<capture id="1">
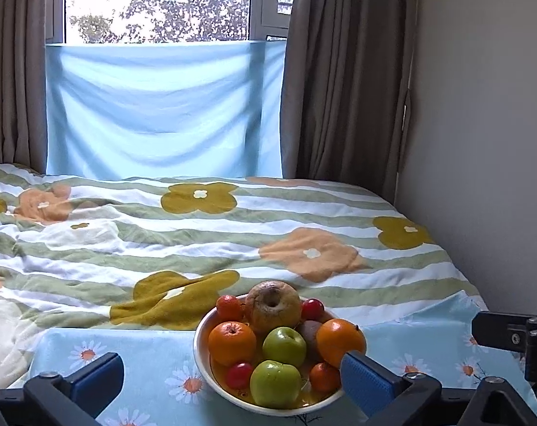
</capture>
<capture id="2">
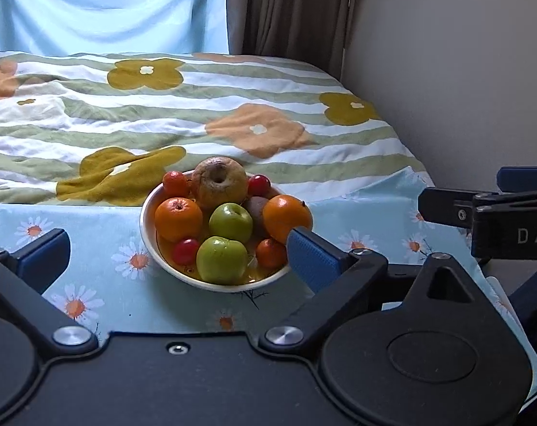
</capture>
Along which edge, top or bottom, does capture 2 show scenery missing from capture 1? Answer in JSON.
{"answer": "bottom"}

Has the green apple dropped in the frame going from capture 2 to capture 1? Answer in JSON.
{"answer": "yes"}

